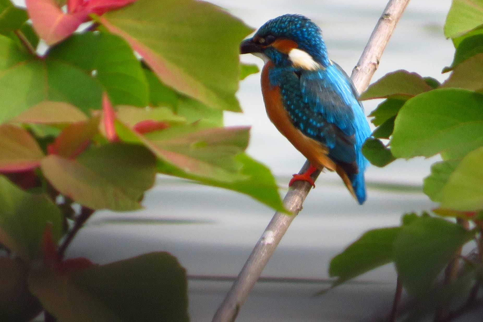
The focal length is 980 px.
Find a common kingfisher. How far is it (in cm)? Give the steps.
Position in the image: (312, 99)
Opposite edges: (272, 20), (363, 202)
Size in pixels = √((363 − 272)² + (202 − 20)²) = 203 px
Real size ≈ 12.5 cm
Depth = focal length × real size ÷ size in pixels = 980 × 12.5 ÷ 203 = 60.3 cm
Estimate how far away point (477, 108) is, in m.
0.39
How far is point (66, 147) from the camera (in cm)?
34.9
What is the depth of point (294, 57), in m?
0.64
